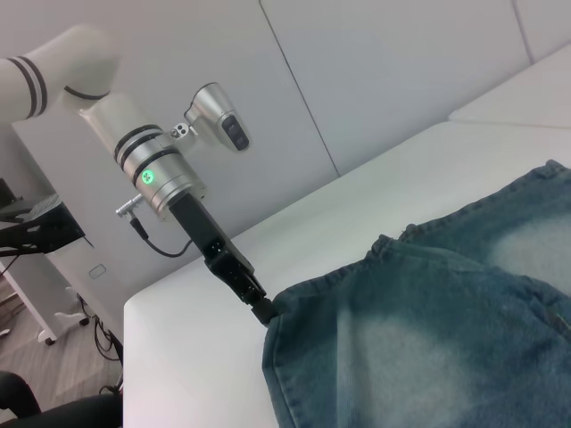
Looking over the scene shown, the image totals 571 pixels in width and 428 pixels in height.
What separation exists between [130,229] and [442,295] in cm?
51.5

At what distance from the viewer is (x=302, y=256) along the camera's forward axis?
0.676 meters

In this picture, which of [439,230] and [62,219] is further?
[62,219]

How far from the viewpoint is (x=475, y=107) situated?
2.903ft

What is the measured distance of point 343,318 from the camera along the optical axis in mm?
507

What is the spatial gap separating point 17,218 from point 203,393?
1.781m

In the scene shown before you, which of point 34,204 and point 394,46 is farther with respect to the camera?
point 34,204

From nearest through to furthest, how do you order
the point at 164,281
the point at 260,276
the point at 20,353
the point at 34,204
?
1. the point at 260,276
2. the point at 164,281
3. the point at 34,204
4. the point at 20,353

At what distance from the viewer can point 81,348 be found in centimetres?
279.3

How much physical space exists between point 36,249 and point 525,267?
1.648 meters

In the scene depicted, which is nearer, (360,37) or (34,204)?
(360,37)

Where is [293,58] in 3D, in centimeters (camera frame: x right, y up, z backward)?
(0.4, 24.0, -82.9)

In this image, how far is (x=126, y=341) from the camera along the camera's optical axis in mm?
699

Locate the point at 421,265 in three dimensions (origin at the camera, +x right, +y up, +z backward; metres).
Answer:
(0.122, -0.047, -0.506)

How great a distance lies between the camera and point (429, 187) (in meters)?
0.681

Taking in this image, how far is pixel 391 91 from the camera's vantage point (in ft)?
2.917

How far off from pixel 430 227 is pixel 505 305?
17.0 cm

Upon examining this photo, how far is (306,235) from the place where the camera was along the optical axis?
72.9cm

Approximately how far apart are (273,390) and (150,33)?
0.533 metres

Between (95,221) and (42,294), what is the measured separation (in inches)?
97.44

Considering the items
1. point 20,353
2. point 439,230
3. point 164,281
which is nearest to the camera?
point 439,230

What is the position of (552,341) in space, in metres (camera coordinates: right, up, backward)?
(0.171, -0.083, -0.358)

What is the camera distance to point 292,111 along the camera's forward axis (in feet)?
2.795
